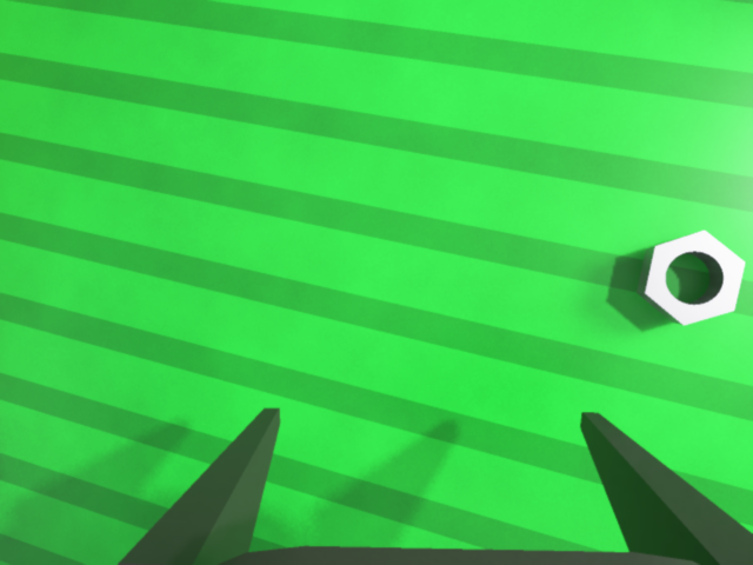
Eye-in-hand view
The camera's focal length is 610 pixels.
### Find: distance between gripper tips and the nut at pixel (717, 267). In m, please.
0.104 metres.

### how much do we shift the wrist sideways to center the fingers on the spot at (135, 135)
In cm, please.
Left 11.2 centimetres.

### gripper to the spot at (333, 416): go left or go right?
Left.

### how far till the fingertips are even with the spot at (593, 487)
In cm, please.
3.5 centimetres.

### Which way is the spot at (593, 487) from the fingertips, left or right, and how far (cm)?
Right 5.8 centimetres.

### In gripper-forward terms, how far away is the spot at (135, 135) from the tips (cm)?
10.4 centimetres.

